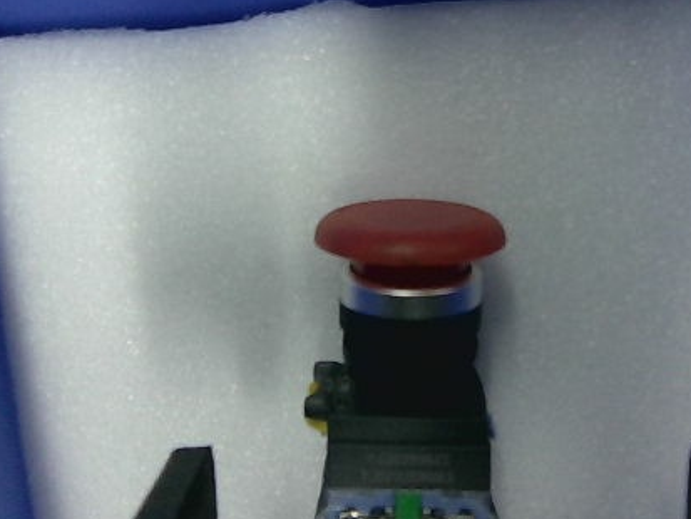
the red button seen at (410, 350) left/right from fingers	Left 1 centimeter.
